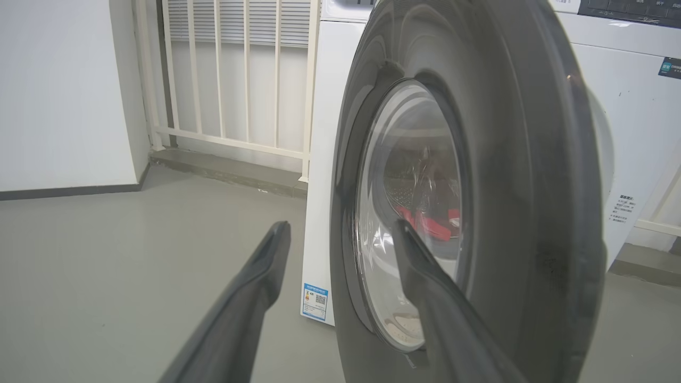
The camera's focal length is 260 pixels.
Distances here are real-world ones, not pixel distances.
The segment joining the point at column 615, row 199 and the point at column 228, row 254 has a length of 1.10 m.
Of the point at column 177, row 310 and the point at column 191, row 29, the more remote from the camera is the point at column 191, row 29.
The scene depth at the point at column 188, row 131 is 1.50 m.
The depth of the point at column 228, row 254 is 1.00 m.
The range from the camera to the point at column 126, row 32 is 1.26 m.
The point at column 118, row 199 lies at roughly 1.36 m from the camera.
